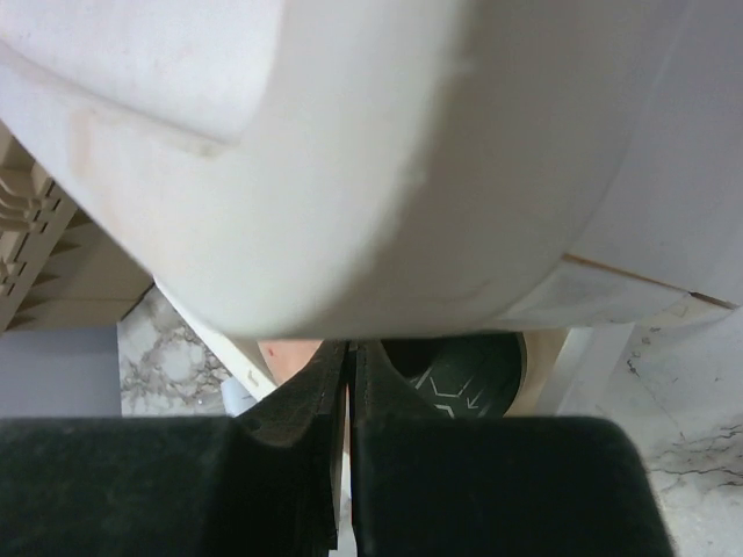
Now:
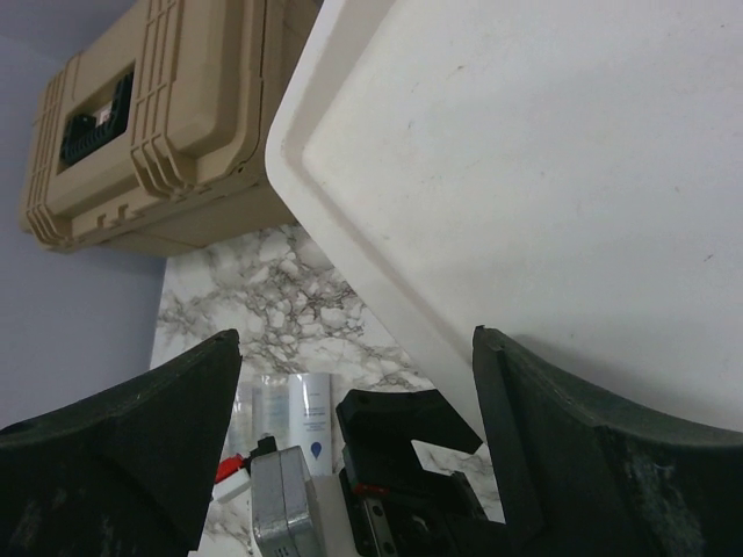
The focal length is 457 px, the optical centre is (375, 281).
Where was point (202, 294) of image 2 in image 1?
[149, 347]
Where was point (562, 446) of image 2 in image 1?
on the gripper
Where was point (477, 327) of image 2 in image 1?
moved
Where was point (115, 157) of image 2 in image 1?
out of view
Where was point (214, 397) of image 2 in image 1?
on the gripper
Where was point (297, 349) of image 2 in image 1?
hidden
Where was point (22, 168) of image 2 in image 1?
out of view
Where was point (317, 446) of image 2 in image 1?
hidden
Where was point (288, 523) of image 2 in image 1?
out of view
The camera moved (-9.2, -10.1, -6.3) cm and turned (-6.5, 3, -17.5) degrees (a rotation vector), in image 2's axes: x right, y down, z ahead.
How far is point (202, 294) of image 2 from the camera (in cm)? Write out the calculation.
Same point in image 1: (149, 347)
Lens distortion: small
Corrected for the turn = (149, 347) rotated by (6.5, -3, 17.5) degrees = (117, 220)
Disparity in x = 117 - 202 = -85 px
Pixels from centre = 117 - 375 = -258 px
Depth = (focal length * move right - pixels from centre * move ahead) / disparity = (457 * (-9.2) - (-258) * (-6.3)) / (-85) = (-4204.4 - 1625.4) / (-85) = -5829.8 / (-85) = 68.6 cm
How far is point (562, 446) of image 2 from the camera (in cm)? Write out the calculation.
Same point in image 1: it moves with the camera, so can't triangulate
Estimated depth: about 8.0 cm
